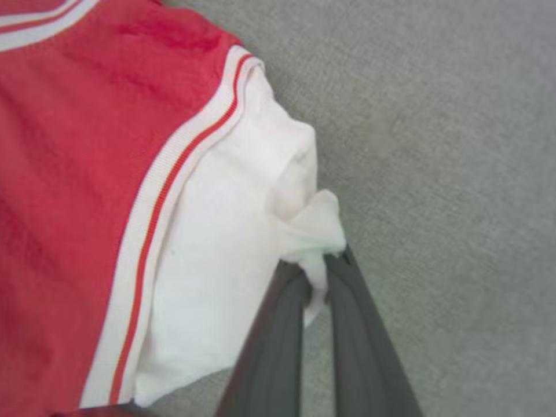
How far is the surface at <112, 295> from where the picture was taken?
Approximately 13.9 cm.
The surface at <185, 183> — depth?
Approximately 13.7 cm.
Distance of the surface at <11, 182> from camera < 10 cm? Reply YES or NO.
NO.
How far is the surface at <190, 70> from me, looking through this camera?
Approximately 13.6 cm.
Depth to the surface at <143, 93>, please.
Approximately 13.7 cm.
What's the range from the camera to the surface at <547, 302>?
Approximately 13.4 cm.
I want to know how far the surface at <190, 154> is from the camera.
Approximately 13.6 cm.
